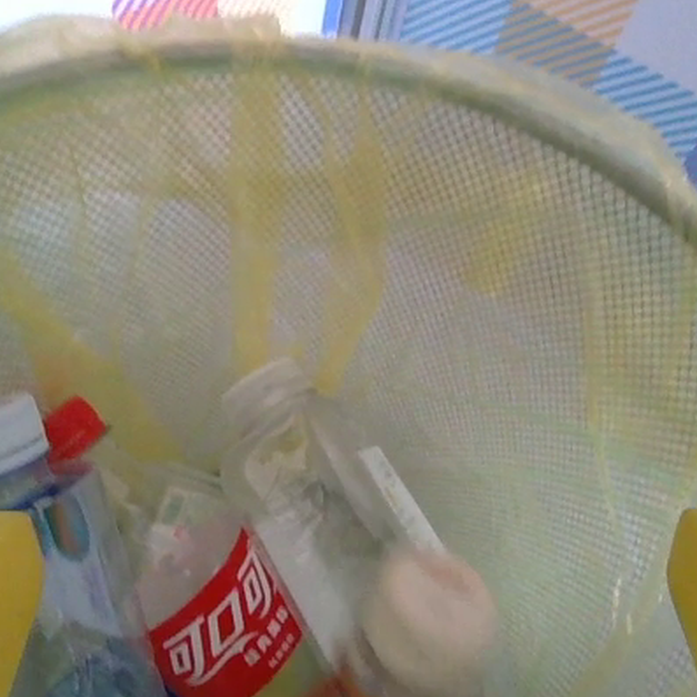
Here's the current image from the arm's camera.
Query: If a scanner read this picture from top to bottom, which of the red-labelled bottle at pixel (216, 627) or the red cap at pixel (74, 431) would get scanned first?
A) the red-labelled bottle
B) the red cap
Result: B
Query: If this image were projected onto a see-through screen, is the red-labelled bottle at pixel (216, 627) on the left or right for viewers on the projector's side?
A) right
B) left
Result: B
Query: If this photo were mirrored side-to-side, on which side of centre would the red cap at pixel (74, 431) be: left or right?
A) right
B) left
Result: A
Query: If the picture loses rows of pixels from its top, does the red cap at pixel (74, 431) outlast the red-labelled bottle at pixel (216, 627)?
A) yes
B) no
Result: B
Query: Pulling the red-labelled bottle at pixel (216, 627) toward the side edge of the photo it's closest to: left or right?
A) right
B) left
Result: B
